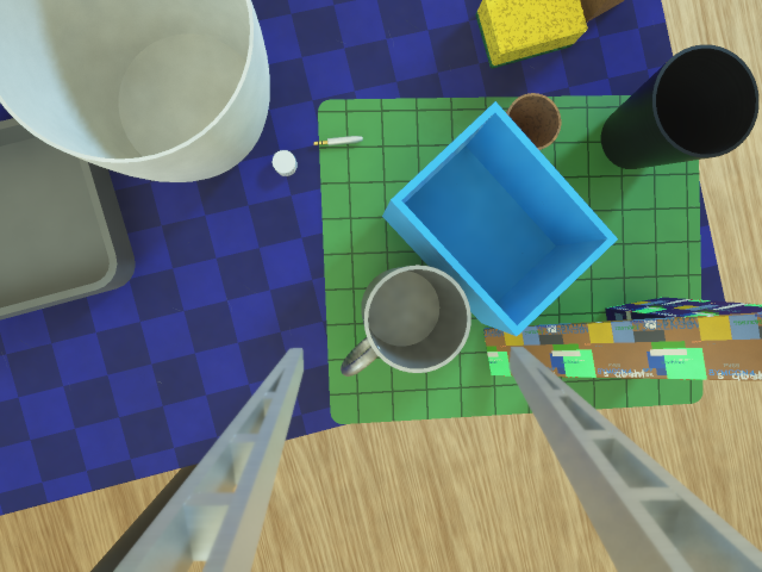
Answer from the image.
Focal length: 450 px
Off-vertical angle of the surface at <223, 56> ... 90 deg
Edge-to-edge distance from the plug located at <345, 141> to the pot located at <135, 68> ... 48 millimeters
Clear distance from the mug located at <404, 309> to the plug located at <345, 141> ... 129 millimeters
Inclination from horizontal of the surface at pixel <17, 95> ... 89 deg
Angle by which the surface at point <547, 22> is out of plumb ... 90 deg
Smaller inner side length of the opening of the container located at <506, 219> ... 102 millimeters
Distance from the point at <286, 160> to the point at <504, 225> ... 223 millimeters
